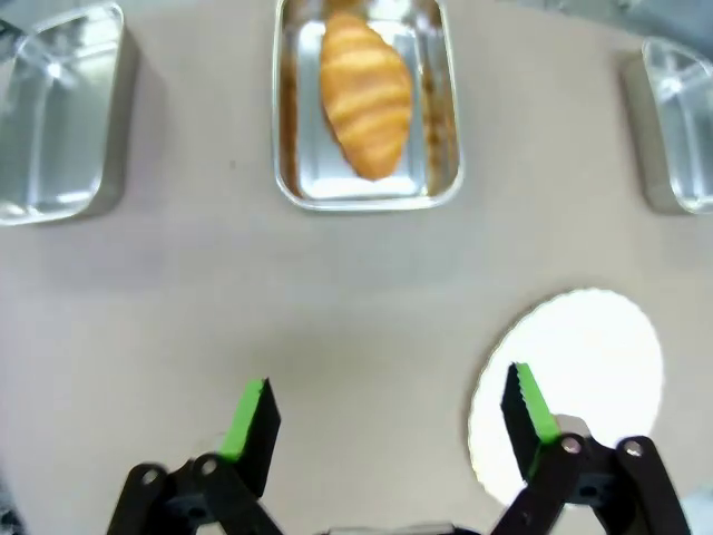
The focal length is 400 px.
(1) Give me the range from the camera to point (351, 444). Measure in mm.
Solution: Around 316 mm.
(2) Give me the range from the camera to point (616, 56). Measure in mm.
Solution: Around 332 mm.
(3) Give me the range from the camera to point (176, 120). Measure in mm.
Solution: Around 300 mm.
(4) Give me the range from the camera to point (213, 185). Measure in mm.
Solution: Around 304 mm.
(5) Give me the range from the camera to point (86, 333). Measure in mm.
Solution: Around 297 mm.
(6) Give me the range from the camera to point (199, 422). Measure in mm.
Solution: Around 306 mm.
